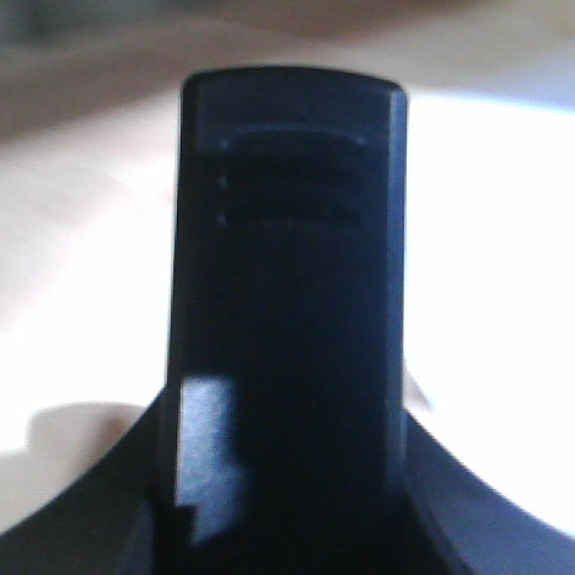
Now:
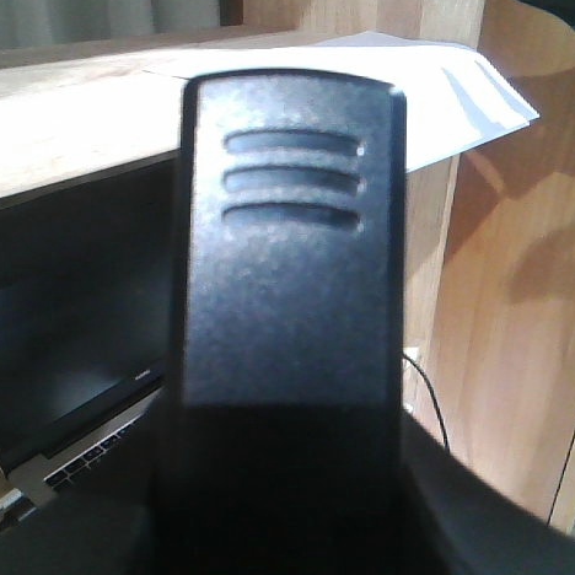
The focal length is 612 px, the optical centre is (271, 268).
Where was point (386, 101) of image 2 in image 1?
moved
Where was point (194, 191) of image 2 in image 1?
moved
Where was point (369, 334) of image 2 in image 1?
moved
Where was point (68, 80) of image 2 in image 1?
[134, 220]
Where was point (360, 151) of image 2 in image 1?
moved
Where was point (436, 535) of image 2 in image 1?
on the gripper
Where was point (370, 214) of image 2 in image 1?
moved
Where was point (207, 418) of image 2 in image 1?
moved
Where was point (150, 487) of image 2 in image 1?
on the gripper
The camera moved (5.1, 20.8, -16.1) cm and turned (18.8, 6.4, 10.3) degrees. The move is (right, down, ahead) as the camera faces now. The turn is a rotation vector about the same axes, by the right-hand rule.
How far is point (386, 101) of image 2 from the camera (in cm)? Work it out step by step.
Same point in image 1: it moved, so can't triangulate
Depth ≈ 9.1 cm
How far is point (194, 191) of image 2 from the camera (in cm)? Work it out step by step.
Same point in image 1: it moved, so can't triangulate
Depth ≈ 8.5 cm
